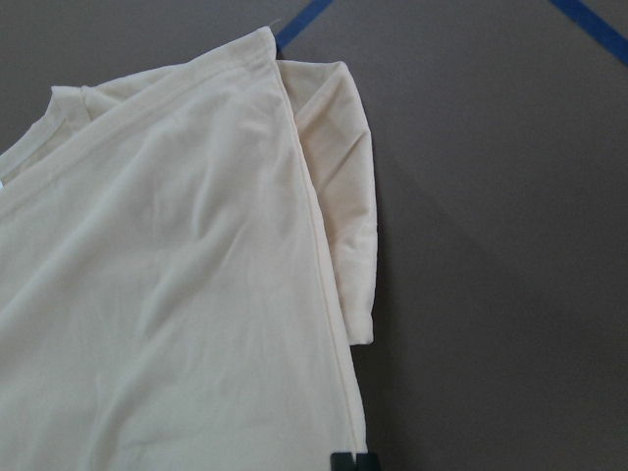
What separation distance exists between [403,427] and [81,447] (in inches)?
7.92

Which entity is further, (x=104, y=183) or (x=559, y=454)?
(x=104, y=183)

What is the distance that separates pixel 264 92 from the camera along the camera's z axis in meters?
0.28

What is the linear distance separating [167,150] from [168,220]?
0.147ft

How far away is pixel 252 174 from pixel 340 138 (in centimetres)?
5.8

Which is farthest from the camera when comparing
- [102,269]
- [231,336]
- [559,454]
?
[102,269]

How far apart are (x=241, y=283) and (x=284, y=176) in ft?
0.22

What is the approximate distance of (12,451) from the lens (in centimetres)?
29.0

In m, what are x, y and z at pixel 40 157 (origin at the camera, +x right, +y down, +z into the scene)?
(-0.186, -0.052, 0.307)

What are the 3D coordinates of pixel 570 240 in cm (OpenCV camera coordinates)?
(12.7, 0.3, 22.5)

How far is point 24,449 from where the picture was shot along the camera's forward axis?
11.41 inches

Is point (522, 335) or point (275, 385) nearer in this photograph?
point (522, 335)

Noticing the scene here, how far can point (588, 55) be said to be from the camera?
0.757 feet

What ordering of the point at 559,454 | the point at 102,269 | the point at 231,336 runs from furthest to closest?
the point at 102,269 → the point at 231,336 → the point at 559,454

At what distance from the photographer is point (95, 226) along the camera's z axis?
291mm

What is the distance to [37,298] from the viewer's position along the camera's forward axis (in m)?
0.30

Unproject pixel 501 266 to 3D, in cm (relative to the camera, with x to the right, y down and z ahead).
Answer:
(9.5, 1.7, 23.2)

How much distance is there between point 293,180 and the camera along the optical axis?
26.9cm

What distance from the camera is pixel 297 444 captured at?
0.23 m

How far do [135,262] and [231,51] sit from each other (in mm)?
146

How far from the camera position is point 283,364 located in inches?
9.71

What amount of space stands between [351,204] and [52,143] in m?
0.21

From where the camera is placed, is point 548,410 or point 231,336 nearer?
point 548,410
